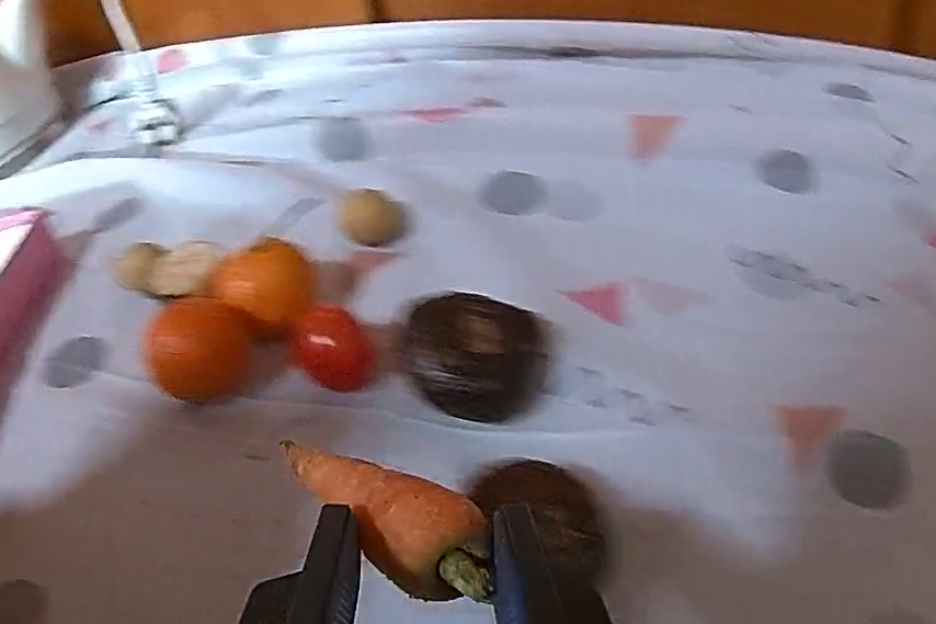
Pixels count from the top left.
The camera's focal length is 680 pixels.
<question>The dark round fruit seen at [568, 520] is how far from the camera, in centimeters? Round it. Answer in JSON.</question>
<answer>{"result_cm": 17}</answer>
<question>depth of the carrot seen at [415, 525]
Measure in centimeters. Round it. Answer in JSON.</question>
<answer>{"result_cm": 12}</answer>
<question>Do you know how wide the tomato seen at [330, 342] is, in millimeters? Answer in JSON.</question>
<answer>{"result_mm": 25}</answer>
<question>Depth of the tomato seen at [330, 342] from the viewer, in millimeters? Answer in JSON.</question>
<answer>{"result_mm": 227}</answer>
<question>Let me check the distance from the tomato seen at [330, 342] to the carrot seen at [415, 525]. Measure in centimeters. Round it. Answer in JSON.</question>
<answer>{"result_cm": 12}</answer>
